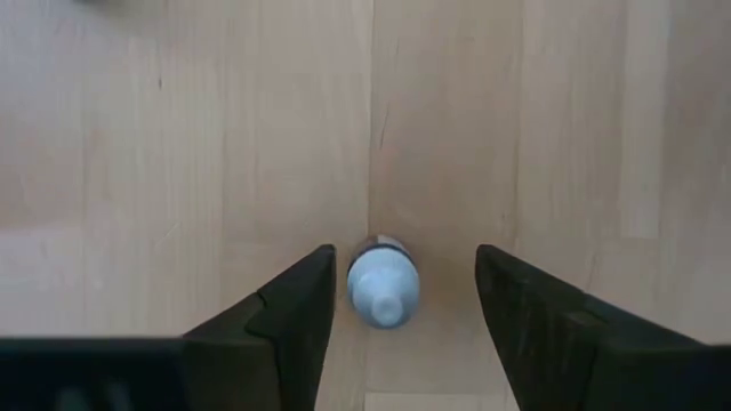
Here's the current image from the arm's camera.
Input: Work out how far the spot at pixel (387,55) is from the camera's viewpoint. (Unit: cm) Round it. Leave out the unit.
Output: 12
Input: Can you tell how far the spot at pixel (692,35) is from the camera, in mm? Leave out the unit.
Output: 117
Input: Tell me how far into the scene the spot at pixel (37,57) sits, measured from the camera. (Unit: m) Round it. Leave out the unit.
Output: 0.12
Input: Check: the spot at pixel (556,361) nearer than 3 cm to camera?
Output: No
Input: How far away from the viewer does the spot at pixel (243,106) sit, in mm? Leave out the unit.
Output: 118
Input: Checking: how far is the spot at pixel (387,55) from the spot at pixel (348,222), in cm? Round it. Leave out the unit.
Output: 5
